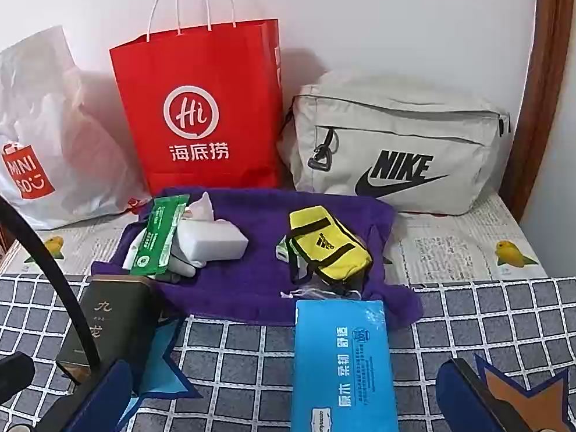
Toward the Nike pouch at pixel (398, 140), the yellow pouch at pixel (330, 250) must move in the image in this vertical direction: up.
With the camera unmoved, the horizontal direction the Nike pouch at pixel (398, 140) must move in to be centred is left.
